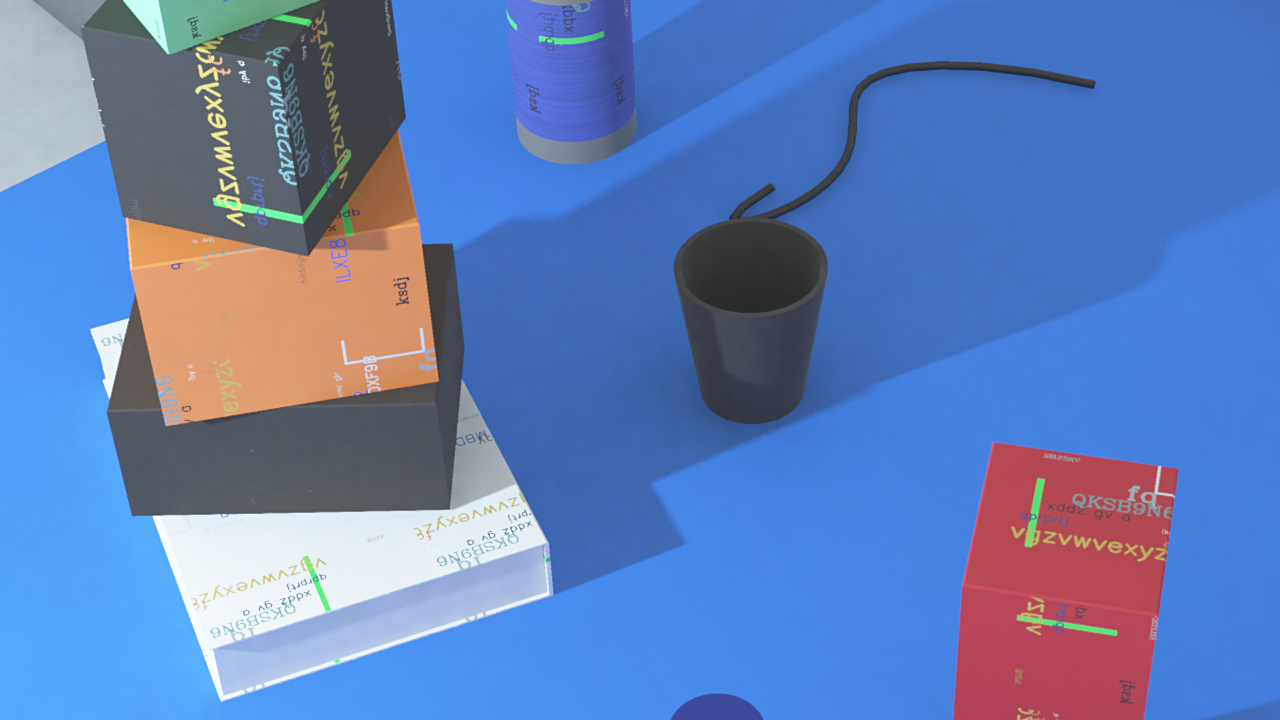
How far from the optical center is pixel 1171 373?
4.043ft

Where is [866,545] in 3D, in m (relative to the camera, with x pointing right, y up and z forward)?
(0.102, -0.084, 1.156)

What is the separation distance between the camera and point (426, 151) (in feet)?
4.545

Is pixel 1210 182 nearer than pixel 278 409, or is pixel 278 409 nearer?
pixel 278 409

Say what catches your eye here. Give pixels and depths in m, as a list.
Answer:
- box [248, 119]: 0.987 m

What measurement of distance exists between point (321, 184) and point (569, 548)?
22.9 centimetres

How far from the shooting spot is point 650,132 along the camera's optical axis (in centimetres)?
139.0

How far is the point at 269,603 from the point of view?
1.097 meters

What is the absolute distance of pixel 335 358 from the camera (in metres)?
1.079

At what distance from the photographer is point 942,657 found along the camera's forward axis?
110.5 cm

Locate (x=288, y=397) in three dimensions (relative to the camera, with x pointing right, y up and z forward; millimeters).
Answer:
(-149, -16, 1088)

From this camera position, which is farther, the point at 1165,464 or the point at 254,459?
the point at 1165,464

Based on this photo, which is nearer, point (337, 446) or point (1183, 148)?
point (337, 446)

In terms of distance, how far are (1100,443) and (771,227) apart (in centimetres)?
18.4

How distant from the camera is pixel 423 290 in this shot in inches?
41.90

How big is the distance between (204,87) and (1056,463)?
354mm

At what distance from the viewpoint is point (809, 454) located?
120.1cm

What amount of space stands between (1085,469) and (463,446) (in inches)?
13.66
